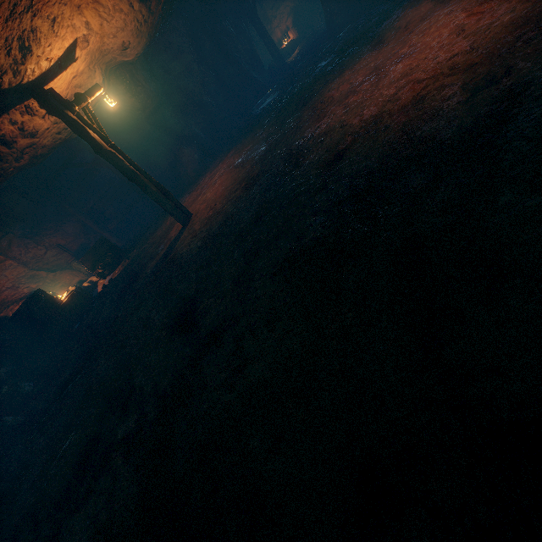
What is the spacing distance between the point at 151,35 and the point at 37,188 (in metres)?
8.81

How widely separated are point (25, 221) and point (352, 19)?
57.5 feet

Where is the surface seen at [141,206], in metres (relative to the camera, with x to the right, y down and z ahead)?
(-7.14, -3.58, 14.98)

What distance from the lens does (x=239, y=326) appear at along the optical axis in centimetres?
370

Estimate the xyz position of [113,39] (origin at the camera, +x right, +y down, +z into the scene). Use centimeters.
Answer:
(-489, -718, 840)

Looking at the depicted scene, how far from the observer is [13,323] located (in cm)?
1154

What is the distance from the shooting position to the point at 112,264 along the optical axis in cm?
1218

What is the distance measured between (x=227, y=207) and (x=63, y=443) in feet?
19.7

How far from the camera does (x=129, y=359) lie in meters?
5.28

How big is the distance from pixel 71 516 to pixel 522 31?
8.69 meters

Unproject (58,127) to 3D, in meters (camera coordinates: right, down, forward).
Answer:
(-7.09, -4.80, 9.05)

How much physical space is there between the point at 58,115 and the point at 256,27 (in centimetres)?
1510

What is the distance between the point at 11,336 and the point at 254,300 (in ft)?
41.7

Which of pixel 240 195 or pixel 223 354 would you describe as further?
pixel 240 195

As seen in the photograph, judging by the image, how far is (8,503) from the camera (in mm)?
4934

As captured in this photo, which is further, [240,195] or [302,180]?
[240,195]

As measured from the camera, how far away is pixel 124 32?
27.3 feet

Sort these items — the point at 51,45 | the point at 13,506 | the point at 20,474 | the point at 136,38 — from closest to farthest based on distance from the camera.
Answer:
the point at 13,506 < the point at 20,474 < the point at 51,45 < the point at 136,38

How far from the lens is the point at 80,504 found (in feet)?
11.2

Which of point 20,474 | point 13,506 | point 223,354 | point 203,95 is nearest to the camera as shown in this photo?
point 223,354

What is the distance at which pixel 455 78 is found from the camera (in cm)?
406

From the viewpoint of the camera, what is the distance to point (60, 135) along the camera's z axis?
9359mm

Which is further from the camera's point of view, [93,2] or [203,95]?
[203,95]
